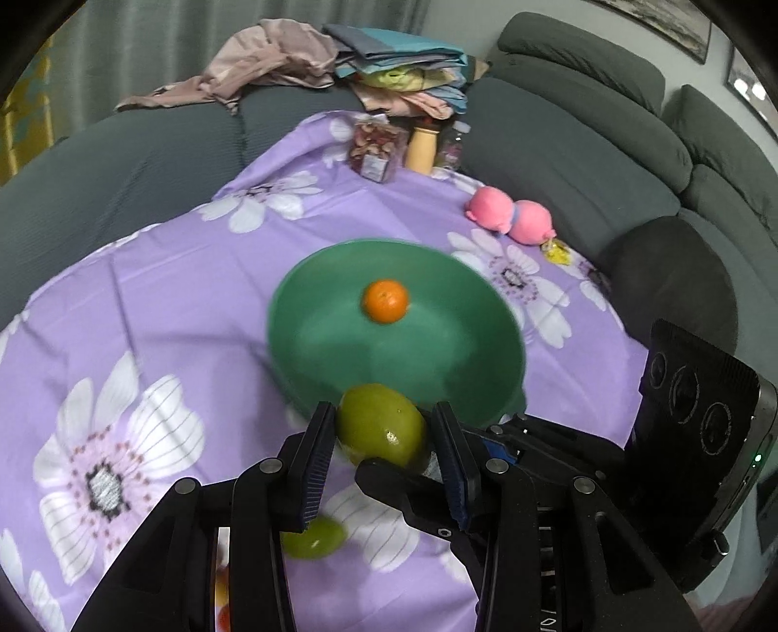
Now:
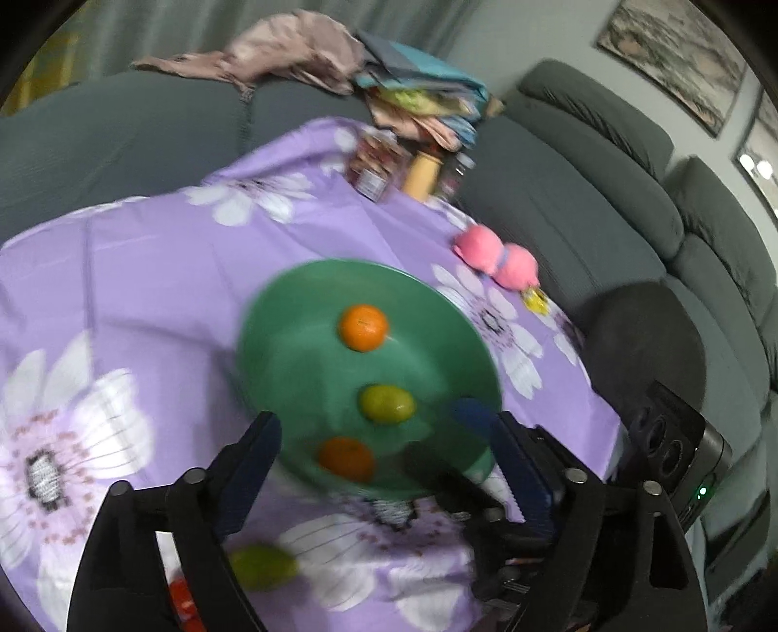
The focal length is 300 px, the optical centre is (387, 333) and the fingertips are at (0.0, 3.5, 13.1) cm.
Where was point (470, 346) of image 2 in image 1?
[492, 305]
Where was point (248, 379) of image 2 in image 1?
[282, 365]
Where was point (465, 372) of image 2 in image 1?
[490, 330]
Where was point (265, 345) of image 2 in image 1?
[295, 332]
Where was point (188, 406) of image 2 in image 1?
[231, 397]
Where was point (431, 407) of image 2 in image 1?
[465, 365]
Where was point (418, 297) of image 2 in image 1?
[434, 265]
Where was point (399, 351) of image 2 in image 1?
[425, 317]
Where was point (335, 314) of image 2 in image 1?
[356, 293]
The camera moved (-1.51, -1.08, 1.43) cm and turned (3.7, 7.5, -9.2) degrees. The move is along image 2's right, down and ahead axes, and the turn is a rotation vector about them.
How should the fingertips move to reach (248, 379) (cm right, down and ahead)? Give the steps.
Same point in image 1: (282, 365)
Lens distortion: too large to triangulate
Estimated depth ≈ 16.5 cm
Right of the camera ≈ -8.4 cm
Down from the camera ≈ 2.8 cm
From the fingertips = (right, down, depth) - fingertips = (-8.4, 2.8, 16.5) - (0.0, 3.5, 13.1) = (-8.4, -0.7, 3.4) cm
Between the fingers? no
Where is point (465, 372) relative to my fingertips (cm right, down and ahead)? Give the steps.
Same point in image 1: (490, 330)
Lens distortion: too large to triangulate
Estimated depth ≈ 27.8 cm
Right of the camera ≈ 7.4 cm
Down from the camera ≈ 3.8 cm
From the fingertips = (right, down, depth) - fingertips = (7.4, 3.8, 27.8) - (0.0, 3.5, 13.1) = (7.4, 0.3, 14.7) cm
Between the fingers? no
